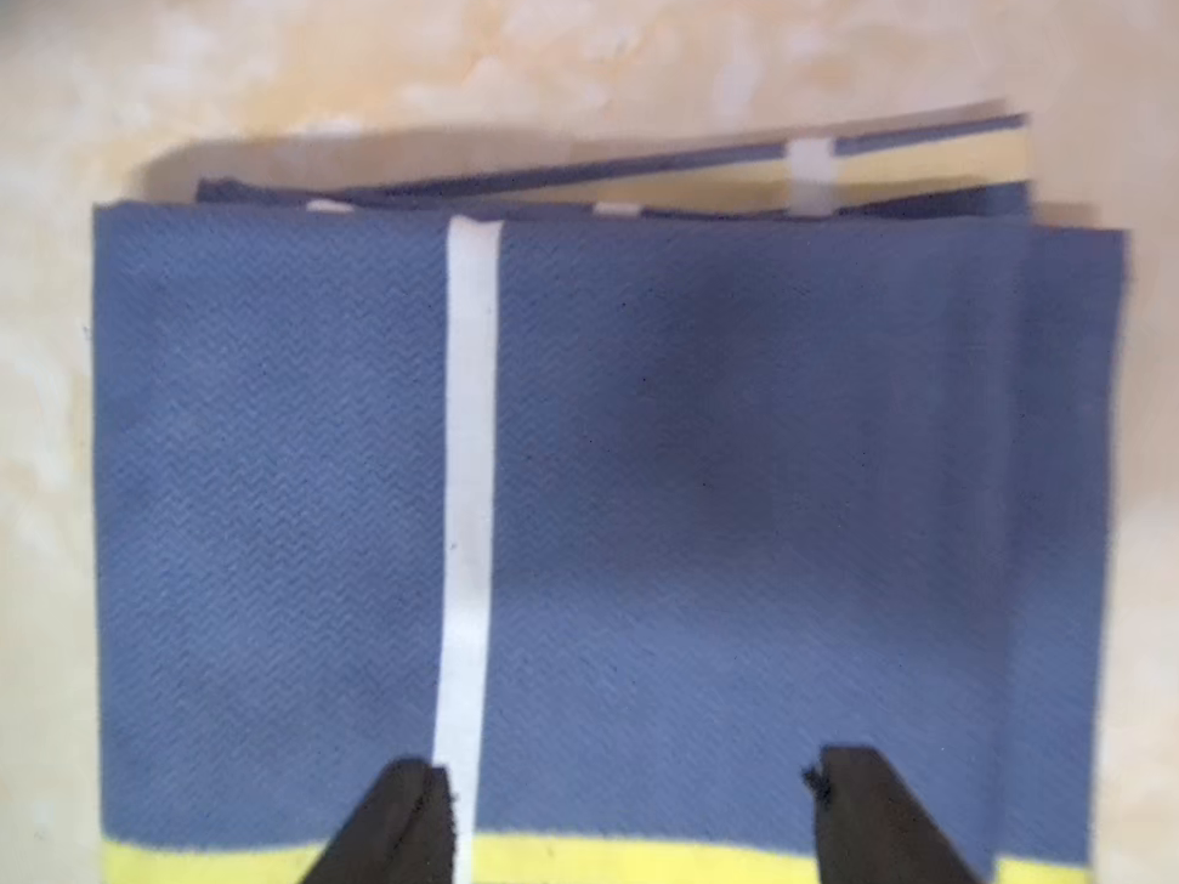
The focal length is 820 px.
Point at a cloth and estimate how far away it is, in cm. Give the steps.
Position in the image: (799, 413)
Opposite edges: (101, 623), (1101, 600)
Size in the image = √((1101 - 101)² + (623 - 600)²) = 1000 px
Real size ≈ 17.0 cm
Distance from the camera = focal length · real size / size in the image = 820 · 17.0 / 1000 = 13.9 cm
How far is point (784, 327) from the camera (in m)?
0.134
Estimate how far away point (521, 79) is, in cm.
15.0
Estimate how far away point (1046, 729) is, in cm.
14.0
